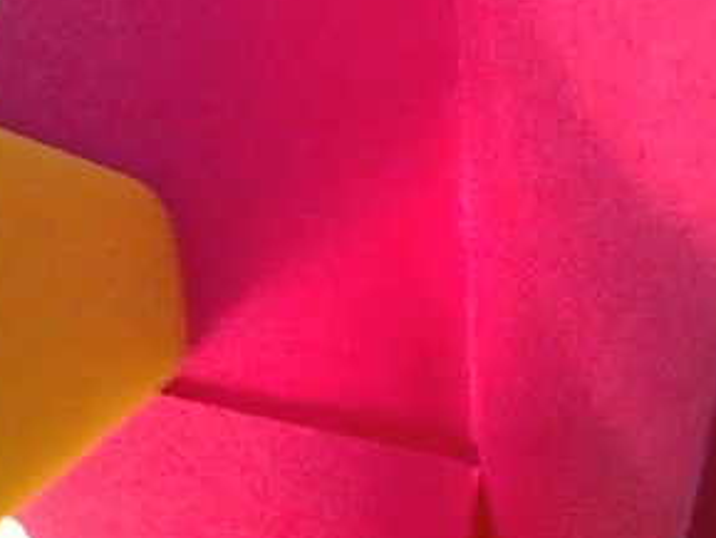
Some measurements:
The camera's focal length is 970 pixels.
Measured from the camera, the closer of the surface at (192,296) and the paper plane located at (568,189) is the paper plane located at (568,189).
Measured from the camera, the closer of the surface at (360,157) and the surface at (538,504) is the surface at (538,504).
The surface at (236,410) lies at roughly 10.4 cm from the camera.
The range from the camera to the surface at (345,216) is 9.8 cm.
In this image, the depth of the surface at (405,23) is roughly 9.3 cm.
